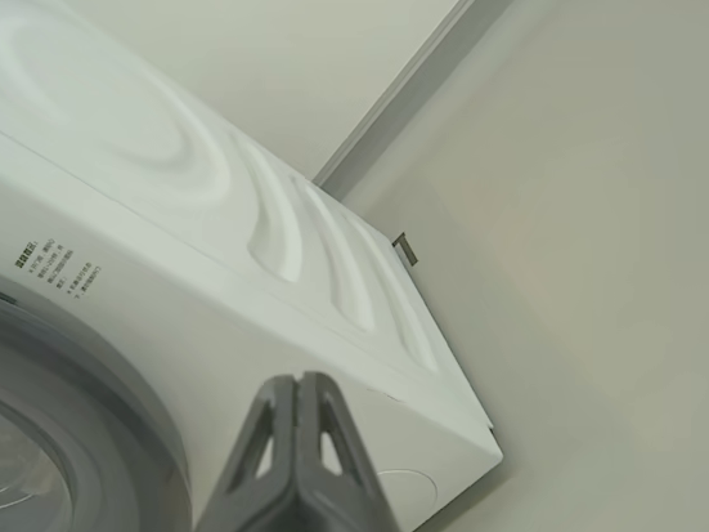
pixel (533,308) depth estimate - 27 inches.
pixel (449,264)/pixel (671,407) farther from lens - Pixel (449,264).
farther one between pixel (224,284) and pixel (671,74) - Pixel (671,74).
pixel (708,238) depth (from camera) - 23 inches.
